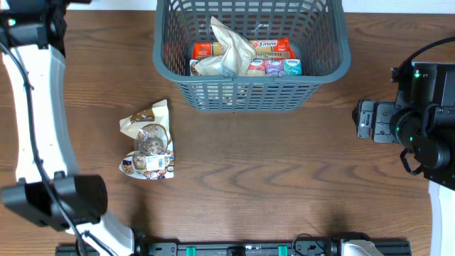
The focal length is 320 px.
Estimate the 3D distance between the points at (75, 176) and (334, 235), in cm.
56.2
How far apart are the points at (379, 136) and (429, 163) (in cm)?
16.8
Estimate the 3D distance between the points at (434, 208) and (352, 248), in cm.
29.8
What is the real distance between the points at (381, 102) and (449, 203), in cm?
20.8
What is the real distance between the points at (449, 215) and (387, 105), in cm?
20.5
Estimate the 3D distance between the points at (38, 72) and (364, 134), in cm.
51.2
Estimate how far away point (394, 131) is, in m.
0.50
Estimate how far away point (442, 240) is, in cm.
37.8
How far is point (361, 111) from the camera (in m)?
0.55
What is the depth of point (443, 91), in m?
0.38
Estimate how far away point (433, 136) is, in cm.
37.5
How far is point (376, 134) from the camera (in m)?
0.53
